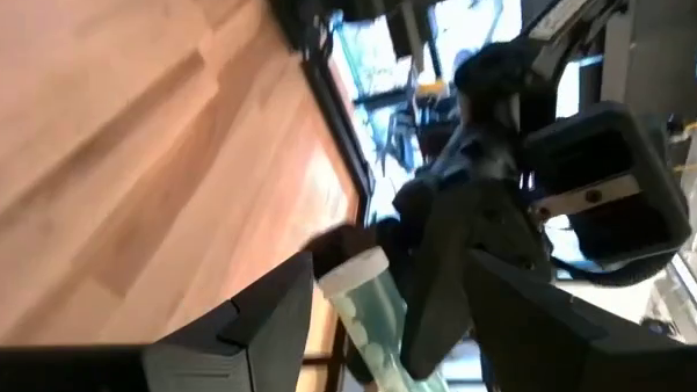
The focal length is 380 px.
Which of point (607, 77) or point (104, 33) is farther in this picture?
point (607, 77)

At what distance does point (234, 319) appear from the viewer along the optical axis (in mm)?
66

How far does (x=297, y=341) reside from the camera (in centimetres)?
8.7

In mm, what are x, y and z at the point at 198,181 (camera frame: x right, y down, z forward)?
(-135, -13, 342)

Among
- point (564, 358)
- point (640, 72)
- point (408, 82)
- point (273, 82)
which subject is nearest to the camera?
point (564, 358)

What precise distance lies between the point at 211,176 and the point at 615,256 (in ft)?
1.05

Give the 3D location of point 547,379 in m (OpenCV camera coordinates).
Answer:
(0.036, 0.034, 0.067)

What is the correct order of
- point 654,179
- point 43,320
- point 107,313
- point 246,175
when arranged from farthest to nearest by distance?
1. point 246,175
2. point 107,313
3. point 43,320
4. point 654,179

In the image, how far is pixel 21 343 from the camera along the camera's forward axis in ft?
0.65

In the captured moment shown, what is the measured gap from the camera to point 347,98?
758 mm

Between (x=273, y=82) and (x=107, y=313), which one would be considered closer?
(x=107, y=313)

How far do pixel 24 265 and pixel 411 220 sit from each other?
0.689 feet

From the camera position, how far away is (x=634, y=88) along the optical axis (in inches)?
129.27

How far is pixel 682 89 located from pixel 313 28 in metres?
4.10

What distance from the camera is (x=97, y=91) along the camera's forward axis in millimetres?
263

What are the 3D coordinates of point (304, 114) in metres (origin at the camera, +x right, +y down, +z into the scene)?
(-0.068, -0.126, 0.584)

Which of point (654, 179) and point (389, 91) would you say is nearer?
point (654, 179)

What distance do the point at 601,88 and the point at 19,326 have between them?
4104 mm

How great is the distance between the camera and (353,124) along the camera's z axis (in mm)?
754

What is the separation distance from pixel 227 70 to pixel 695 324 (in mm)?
5371

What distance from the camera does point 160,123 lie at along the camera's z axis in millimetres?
311

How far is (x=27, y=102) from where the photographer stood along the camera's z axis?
0.22 m
